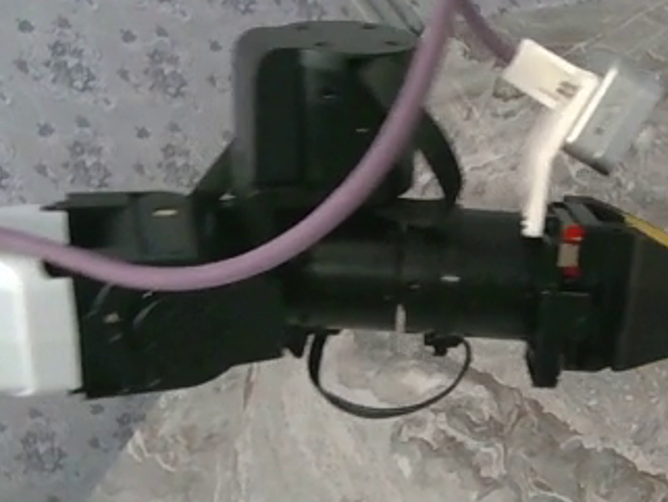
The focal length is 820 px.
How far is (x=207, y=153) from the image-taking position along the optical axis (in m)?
0.858

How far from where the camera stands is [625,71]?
0.305 metres

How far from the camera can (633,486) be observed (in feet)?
1.304

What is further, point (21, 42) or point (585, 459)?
point (21, 42)

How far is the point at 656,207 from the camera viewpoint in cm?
51.3

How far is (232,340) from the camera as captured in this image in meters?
0.314

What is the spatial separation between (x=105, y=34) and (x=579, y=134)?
1.927 feet

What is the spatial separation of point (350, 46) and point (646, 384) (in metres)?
0.258

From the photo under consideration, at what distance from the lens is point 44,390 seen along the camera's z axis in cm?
30.5

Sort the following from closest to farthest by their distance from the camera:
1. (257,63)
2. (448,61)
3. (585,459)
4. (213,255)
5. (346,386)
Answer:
(257,63) → (213,255) → (585,459) → (346,386) → (448,61)

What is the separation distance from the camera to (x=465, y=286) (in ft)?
1.046

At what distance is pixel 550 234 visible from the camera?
317mm

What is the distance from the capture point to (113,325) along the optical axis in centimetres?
30.3

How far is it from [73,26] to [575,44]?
0.443m

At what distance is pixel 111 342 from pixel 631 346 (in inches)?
7.87

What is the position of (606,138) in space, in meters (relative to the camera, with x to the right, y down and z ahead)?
(0.106, -0.044, 0.308)

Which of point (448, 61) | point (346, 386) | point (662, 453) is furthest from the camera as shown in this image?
point (448, 61)

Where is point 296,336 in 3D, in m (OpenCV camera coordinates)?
(-0.014, 0.035, 0.337)

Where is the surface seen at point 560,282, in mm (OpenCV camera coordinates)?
(88, 12, 307)

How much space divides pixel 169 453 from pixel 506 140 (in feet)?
1.269

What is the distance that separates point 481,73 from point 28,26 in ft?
1.305

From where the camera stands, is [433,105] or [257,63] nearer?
[257,63]

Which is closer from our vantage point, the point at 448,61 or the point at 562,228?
the point at 562,228
